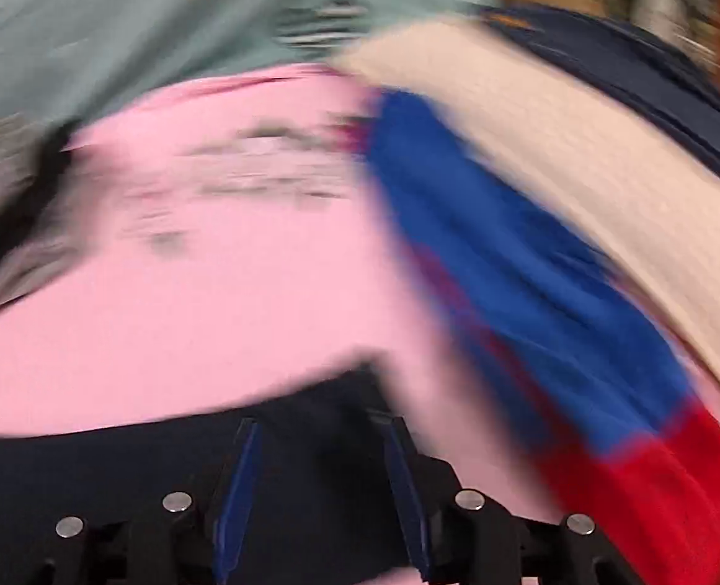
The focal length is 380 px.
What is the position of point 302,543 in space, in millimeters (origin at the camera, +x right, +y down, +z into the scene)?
(-28, 130, 167)

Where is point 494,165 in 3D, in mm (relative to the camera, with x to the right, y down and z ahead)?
(133, -126, 348)

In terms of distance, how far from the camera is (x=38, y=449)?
19.7 centimetres

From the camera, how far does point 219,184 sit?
1.266 feet

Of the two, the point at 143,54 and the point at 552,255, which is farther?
the point at 143,54

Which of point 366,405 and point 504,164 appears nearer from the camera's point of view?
point 366,405

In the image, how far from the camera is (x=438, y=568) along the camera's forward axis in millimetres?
60

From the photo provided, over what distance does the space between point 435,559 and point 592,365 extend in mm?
198

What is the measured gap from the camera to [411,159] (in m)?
0.369

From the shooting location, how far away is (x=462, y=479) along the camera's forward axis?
191 mm

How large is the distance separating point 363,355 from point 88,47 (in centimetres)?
62.6

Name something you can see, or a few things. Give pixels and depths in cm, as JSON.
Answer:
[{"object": "pants", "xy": [133, 487], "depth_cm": 18.5}]

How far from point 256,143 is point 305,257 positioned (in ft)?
0.667

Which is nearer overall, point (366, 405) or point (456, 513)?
point (456, 513)

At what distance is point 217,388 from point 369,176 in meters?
0.257

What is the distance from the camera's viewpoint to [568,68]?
1.020 ft

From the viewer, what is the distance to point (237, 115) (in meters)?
0.464

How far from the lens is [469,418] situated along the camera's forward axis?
21.7cm
